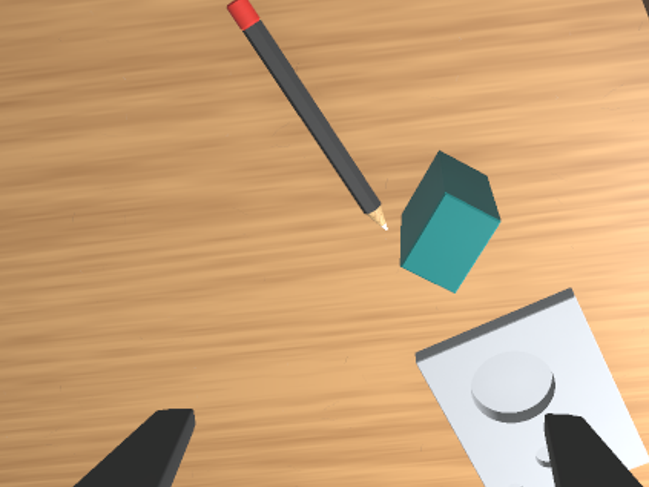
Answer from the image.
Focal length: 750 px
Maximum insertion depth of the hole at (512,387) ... 0.9cm
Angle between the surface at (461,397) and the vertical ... 90 degrees
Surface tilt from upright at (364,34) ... 90 degrees
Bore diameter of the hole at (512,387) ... 4.6cm
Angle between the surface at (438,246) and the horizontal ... 0 degrees
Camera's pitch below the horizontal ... 66 degrees
